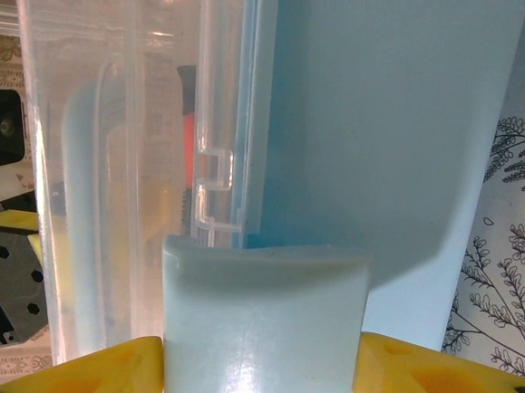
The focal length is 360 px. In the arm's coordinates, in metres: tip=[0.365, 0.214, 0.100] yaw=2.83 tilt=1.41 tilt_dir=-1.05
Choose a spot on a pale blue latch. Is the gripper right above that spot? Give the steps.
Pale blue latch: pixel (264, 335)
Going straight down, the gripper lands at: (522, 340)
Error right in the image ≈ 0.014 m, after correcting for the viewing angle (in raw pixels, the point is left of the landing spot)
Error up in the image ≈ 0.005 m
Image right, in the arm's axes = (cos(yaw), sin(yaw)) = (cos(2.83), sin(2.83)) = (-0.952, 0.307)
Image up, in the arm's axes = (-sin(yaw), cos(yaw)) = (-0.307, -0.952)
Move = error right × image right + error up × image up = 0.014 × (-0.952, 0.307) + 0.005 × (-0.307, -0.952) = (-0.015, 0.000) m
New position = tip + move = (0.365, 0.214) + (-0.015, 0.000) = (0.350, 0.214) m
Length of the move = √((-0.015)² + 0.000²) = 0.015 m
Lined up (within 0.02 m)? 0.015 < 0.02, so yes
